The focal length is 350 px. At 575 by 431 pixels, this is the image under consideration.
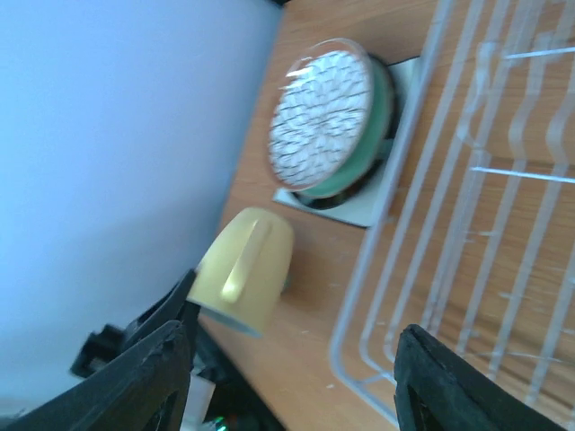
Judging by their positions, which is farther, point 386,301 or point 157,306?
point 386,301

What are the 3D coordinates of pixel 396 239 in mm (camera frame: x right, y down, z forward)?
(129, 30, 414)

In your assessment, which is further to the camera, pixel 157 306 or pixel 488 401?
pixel 157 306

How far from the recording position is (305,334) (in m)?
0.500

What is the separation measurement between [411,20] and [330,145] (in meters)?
0.199

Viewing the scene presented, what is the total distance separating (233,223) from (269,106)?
441mm

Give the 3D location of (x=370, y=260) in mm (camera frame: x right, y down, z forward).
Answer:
(104, 58, 438)

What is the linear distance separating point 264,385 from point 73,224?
0.473 meters

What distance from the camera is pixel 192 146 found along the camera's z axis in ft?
2.531

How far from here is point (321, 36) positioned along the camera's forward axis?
61.8cm

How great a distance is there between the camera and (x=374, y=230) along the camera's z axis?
16.87 inches

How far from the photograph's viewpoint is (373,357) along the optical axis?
1.338 ft

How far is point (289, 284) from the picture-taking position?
1.806ft

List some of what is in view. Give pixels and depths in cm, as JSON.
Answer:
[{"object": "mug", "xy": [247, 269], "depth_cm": 28.8}]

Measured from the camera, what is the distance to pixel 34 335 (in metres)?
0.688

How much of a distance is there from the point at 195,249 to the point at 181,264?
48 mm

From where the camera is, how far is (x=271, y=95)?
709 mm

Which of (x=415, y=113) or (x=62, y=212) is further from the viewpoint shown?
(x=62, y=212)
